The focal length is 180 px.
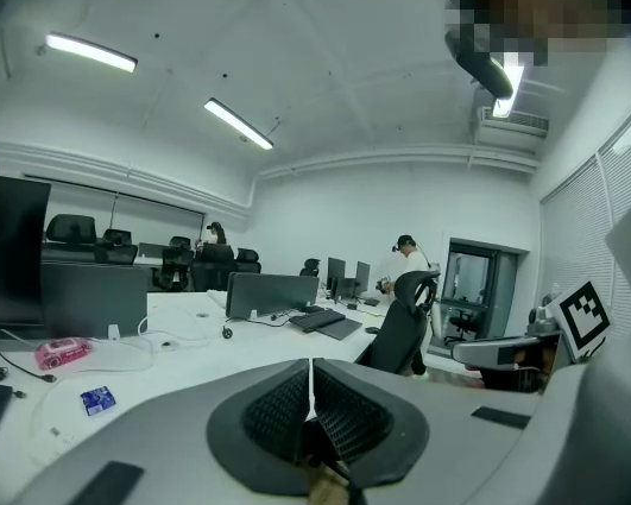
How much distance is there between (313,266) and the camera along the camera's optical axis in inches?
105.13

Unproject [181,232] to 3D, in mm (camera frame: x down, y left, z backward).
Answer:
(-473, 2767, -3188)

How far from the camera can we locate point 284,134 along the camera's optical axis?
9.856 ft

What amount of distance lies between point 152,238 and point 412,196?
4.551 metres

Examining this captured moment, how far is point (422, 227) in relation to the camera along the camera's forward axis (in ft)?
7.630

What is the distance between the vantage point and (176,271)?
240.7cm

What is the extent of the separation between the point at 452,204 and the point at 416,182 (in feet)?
2.038

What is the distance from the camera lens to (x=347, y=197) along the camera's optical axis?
117.16 inches

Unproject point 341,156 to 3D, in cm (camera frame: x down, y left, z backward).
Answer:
(-160.2, -43.5, -281.0)

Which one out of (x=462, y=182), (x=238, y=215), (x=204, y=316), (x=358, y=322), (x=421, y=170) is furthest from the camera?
(x=238, y=215)

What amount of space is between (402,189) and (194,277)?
9.561ft

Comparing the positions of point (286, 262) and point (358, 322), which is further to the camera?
point (286, 262)

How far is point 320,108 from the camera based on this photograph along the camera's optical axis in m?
2.403

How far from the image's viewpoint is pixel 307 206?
3347 mm

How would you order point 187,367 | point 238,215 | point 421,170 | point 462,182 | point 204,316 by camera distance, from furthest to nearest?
1. point 238,215
2. point 421,170
3. point 462,182
4. point 204,316
5. point 187,367

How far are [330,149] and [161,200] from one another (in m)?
3.341

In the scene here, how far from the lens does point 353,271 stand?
8.863ft

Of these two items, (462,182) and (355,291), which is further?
(462,182)

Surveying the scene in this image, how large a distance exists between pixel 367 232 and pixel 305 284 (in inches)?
68.60

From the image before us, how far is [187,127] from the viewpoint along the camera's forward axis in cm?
236.5

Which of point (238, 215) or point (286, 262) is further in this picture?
point (238, 215)

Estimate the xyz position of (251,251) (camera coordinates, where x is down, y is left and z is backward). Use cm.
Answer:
(-2.4, 84.8, -228.8)

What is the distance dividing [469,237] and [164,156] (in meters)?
4.671
